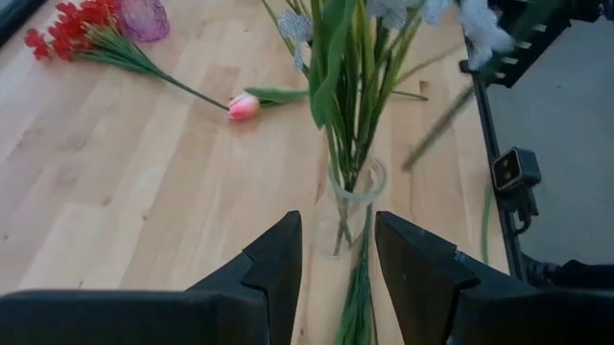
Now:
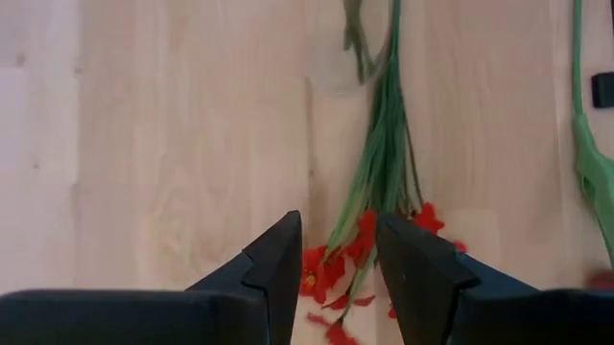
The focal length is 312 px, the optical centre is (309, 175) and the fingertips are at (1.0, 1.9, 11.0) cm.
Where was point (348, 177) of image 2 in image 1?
[333, 329]
